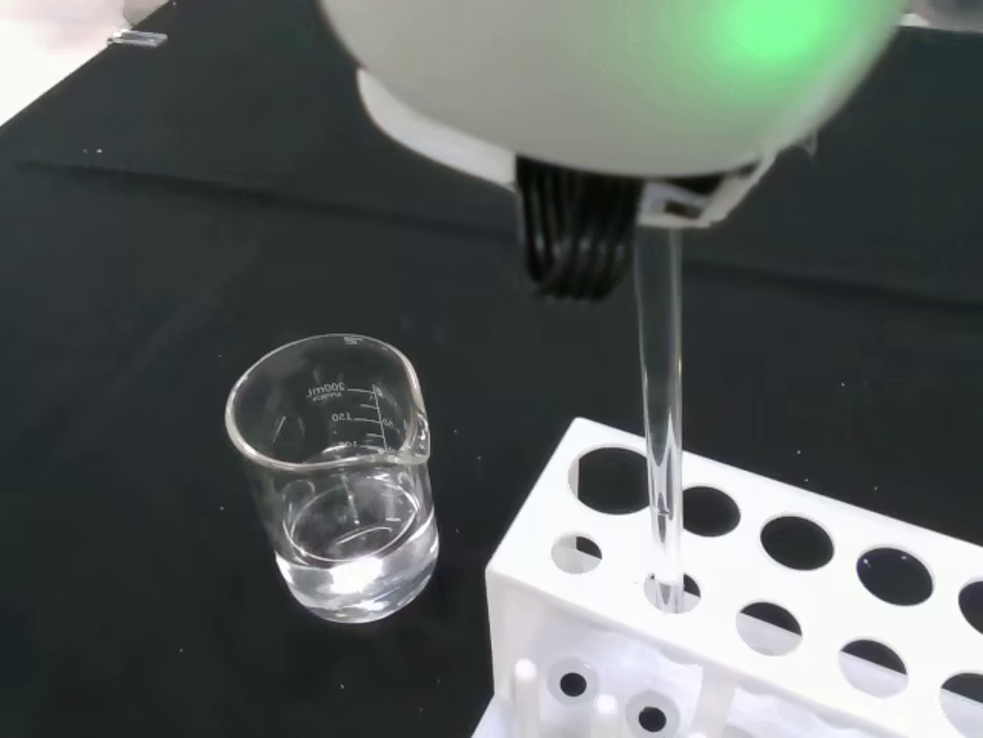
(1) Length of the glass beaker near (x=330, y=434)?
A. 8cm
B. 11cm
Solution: B
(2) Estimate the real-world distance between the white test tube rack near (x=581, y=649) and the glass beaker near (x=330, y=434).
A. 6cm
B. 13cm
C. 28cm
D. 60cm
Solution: B
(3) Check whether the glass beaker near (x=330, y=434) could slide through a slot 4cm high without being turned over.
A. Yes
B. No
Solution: B
